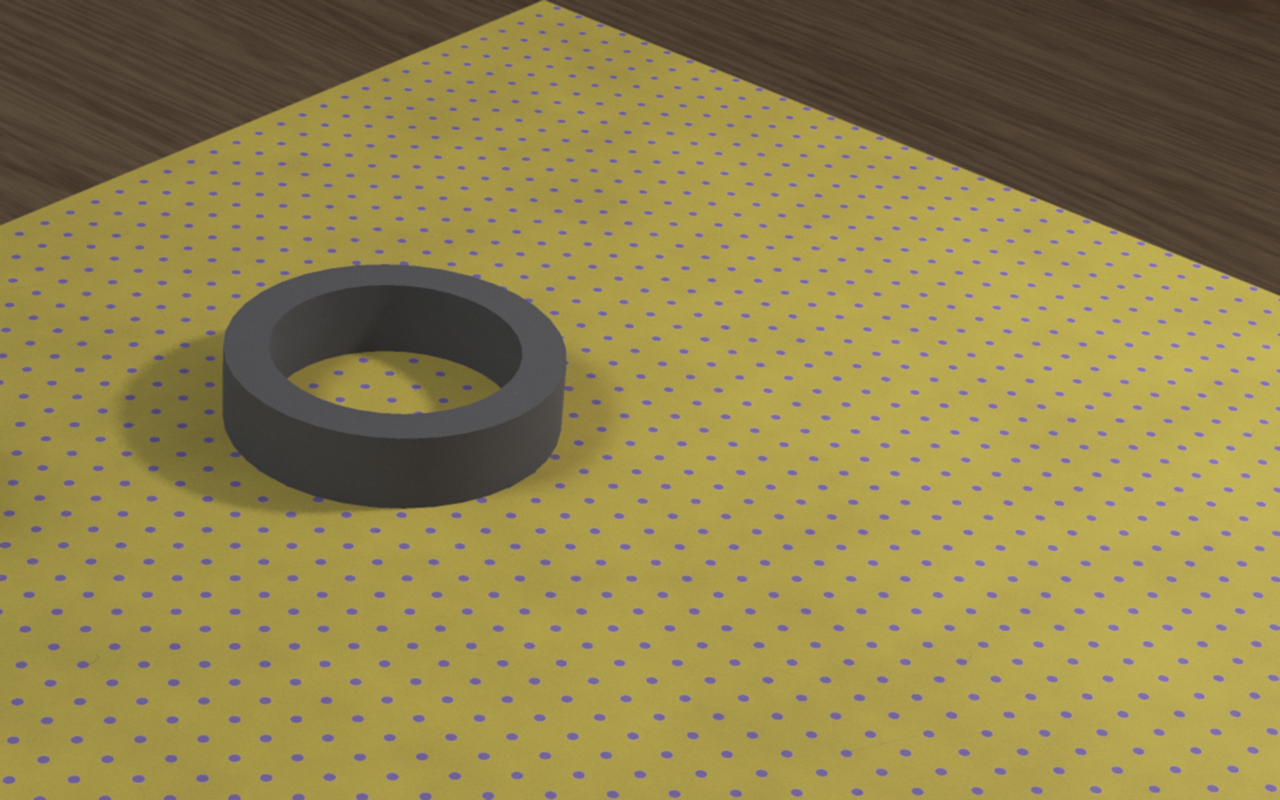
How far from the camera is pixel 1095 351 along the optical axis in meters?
0.940

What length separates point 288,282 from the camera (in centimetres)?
88.5

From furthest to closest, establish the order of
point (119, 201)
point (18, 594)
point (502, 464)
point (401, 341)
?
point (119, 201) > point (401, 341) > point (502, 464) > point (18, 594)

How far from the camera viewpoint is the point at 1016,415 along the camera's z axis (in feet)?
2.954

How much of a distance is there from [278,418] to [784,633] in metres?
0.159

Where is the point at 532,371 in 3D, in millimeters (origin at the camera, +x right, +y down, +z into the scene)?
(-32, -8, 852)

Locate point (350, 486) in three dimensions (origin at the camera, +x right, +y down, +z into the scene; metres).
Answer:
(-0.083, 0.025, 0.823)

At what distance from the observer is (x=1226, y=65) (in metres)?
3.150

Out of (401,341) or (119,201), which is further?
(119,201)

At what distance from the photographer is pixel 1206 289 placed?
984 millimetres

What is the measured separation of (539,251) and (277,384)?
15.8cm

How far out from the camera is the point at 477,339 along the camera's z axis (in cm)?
89.0

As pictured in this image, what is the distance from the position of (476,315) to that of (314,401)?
7.8cm

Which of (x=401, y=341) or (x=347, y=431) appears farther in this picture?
(x=401, y=341)

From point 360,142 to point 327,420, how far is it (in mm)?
229

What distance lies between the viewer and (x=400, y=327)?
2.944 ft

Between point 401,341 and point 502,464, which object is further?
point 401,341

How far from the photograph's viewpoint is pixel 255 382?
83.3 centimetres

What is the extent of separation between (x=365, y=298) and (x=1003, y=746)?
0.258 metres

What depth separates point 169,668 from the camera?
2.469 ft

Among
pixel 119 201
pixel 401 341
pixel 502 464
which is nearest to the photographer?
pixel 502 464

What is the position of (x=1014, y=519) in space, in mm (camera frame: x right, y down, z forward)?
(111, 36, 849)

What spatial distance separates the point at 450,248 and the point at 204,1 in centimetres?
217.4
